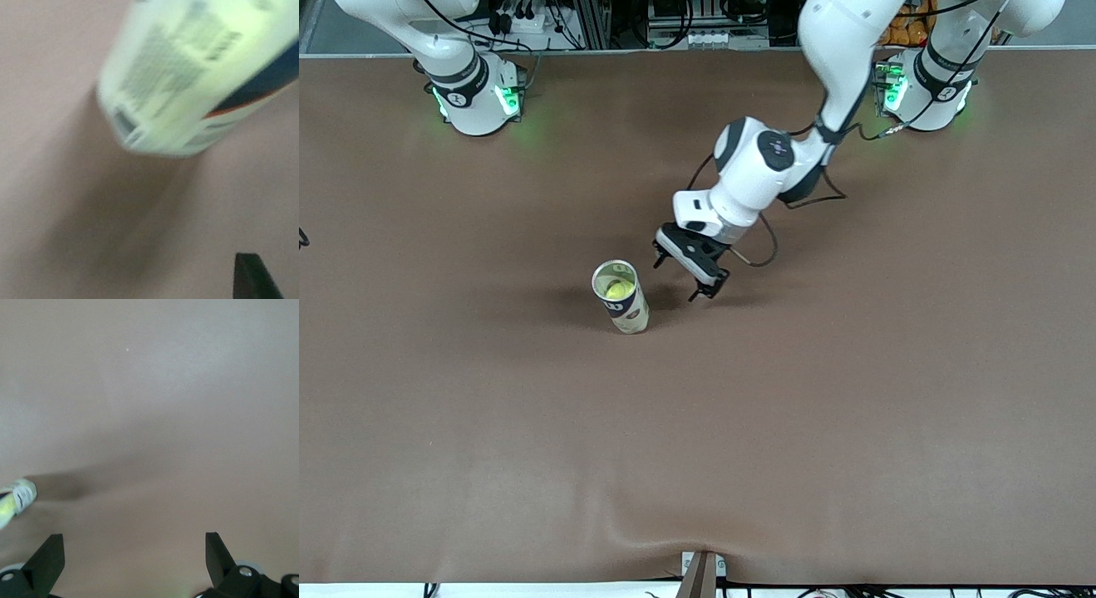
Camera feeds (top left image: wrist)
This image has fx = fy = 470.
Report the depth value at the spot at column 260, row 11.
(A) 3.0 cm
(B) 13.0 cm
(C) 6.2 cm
B
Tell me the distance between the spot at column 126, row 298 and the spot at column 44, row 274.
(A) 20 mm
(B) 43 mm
B
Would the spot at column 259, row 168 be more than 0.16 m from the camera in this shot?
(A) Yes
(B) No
A
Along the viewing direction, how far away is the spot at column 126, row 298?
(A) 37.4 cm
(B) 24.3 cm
B
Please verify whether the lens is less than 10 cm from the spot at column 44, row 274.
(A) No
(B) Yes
A
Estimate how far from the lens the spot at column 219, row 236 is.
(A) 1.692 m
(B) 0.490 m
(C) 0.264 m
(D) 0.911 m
C
